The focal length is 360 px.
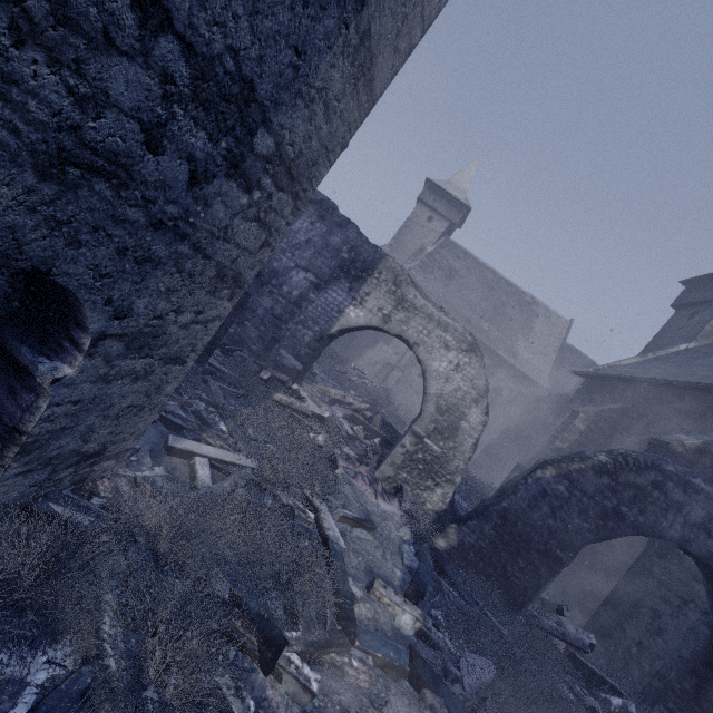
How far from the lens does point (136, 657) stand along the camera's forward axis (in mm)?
2096

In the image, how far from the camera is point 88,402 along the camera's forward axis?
235 centimetres

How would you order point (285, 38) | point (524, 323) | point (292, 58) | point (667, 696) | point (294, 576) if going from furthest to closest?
point (524, 323), point (667, 696), point (294, 576), point (292, 58), point (285, 38)

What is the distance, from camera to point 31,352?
202cm

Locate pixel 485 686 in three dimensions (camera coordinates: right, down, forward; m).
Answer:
(1.36, 3.49, 3.77)

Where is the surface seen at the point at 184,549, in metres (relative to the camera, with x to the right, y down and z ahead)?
(-1.52, 1.71, 3.16)

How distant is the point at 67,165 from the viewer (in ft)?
4.43

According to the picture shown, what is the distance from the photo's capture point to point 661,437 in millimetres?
9234

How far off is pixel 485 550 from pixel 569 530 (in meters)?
1.51

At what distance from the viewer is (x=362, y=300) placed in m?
8.38

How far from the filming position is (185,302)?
2.53 metres

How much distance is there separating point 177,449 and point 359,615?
2.80 metres

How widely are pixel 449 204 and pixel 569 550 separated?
27378 millimetres

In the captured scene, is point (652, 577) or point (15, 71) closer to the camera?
point (15, 71)

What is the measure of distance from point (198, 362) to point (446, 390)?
5.09m

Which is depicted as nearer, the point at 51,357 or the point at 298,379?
the point at 51,357

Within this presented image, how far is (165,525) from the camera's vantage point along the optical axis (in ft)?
10.1

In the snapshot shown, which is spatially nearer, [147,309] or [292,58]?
[292,58]

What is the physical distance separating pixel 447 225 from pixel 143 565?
30.0m

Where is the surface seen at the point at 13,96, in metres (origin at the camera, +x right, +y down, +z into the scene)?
(-1.06, -0.81, 1.11)

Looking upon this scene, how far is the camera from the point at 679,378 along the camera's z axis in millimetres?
11805

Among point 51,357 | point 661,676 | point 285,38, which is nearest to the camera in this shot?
point 285,38

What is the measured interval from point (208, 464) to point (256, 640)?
2093 millimetres
